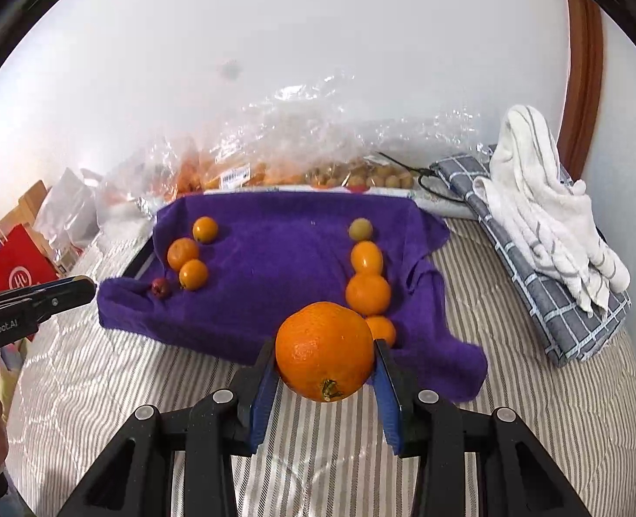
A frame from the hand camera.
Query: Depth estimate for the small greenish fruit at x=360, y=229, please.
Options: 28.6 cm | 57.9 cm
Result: 28.6 cm
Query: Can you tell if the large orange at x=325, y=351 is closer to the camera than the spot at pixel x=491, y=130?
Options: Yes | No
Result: Yes
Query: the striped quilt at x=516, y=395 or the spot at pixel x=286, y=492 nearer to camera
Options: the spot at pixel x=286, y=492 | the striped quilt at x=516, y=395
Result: the spot at pixel x=286, y=492
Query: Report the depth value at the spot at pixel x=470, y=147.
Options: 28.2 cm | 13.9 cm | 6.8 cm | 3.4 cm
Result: 28.2 cm
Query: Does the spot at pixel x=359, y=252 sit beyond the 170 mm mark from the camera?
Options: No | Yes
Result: Yes
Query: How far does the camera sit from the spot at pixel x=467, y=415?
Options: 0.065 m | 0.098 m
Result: 0.065 m
